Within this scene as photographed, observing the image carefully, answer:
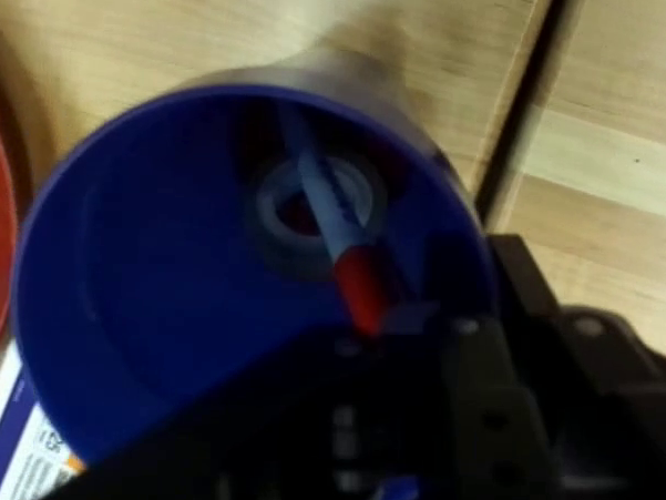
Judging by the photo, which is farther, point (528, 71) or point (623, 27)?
point (528, 71)

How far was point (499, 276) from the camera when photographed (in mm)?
151

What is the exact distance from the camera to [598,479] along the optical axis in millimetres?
101

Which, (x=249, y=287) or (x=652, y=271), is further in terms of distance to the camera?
(x=652, y=271)

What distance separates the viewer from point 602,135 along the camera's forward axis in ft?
0.986

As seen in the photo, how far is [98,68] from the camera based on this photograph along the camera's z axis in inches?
13.06

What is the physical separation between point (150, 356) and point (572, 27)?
0.191 metres

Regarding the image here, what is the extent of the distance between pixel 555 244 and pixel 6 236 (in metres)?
0.228

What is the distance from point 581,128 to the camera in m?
0.301

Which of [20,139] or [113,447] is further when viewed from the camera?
[20,139]

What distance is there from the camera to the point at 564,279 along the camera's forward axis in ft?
1.071

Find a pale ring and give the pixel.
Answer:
(360,193)

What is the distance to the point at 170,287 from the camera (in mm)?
204

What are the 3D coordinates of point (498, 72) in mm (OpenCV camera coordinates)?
(61, -66, 299)

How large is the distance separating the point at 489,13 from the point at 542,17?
0.063ft

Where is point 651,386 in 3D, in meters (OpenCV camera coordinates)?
(0.041, 0.017, 0.105)

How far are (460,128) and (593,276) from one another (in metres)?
0.080

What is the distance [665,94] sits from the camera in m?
0.290
